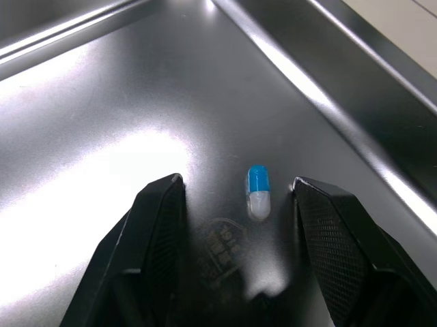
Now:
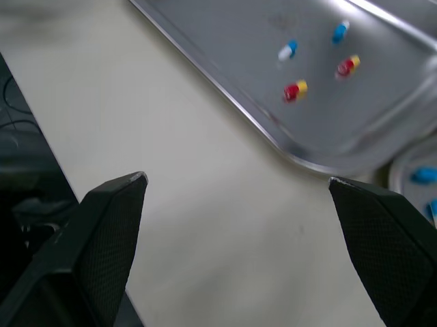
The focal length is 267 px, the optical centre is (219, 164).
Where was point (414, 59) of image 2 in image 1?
out of view
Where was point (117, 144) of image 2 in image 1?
out of view
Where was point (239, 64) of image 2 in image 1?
out of view
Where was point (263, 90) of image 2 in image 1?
out of view
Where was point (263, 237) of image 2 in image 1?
out of view
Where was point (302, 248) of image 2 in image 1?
out of view
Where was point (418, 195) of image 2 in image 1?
out of view
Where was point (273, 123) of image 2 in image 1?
out of view
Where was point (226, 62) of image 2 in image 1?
out of view
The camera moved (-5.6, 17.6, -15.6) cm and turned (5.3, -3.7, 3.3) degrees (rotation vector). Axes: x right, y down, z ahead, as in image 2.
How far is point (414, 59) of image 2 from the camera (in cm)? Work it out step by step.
Match in image 1: out of view, so can't triangulate
Depth by eye ~ 22.2 cm
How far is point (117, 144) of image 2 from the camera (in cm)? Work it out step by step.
Match in image 1: out of view, so can't triangulate
Depth by eye ~ 19.2 cm
